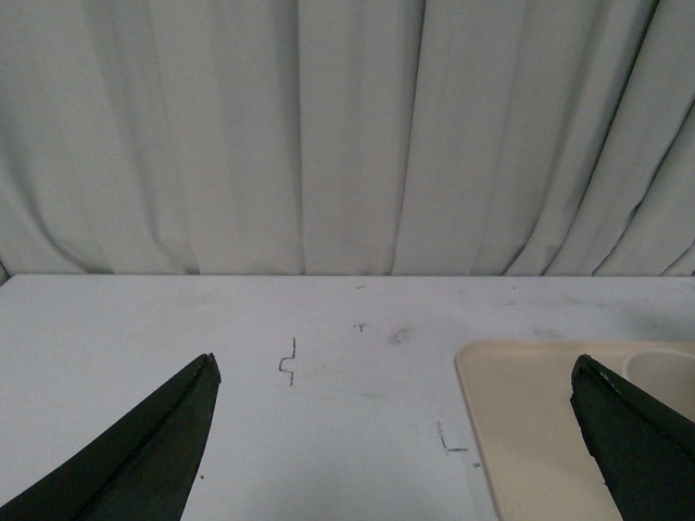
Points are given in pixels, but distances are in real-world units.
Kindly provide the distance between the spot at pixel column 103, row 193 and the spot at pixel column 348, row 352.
330mm
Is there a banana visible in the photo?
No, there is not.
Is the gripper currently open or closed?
Open.
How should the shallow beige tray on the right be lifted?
Keep it level, gripping its rim.
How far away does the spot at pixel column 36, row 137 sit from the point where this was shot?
457mm
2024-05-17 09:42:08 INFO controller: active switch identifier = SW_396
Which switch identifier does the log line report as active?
SW_396
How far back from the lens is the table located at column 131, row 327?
496mm
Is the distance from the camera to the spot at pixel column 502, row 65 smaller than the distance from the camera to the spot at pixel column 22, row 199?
Yep
